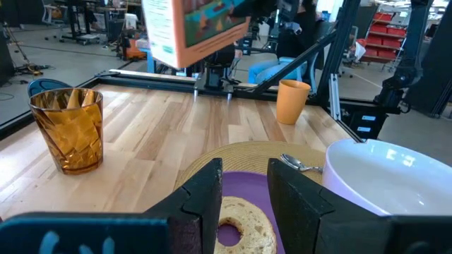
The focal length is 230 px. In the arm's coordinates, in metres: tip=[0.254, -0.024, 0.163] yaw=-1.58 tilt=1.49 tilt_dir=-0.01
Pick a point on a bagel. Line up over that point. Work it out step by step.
Bagel: pixel (241, 214)
Spot straight below the gripper: below the picture
Gap right in the picture ≈ 0.020 m
Gap up in the picture ≈ 0.118 m
Picture right, in the arm's axes = (cos(yaw), sin(yaw)) = (cos(-1.58), sin(-1.58)) = (-0.009, -1.000)
Picture up, in the arm's axes = (-sin(yaw), cos(yaw)) = (1.000, -0.009)
Move = gap right × picture right + gap up × picture up = 0.020 × (-0.009, -1.000) + 0.118 × (1.000, -0.009) = (0.118, -0.021) m
Target = tip + move = (0.254, -0.024) + (0.118, -0.021) = (0.372, -0.045) m
Distance to move = √(0.118² + (-0.021)²) = 0.120 m
Lined up before moving (within 0.02 m)? 0.120 ≥ 0.02, so no
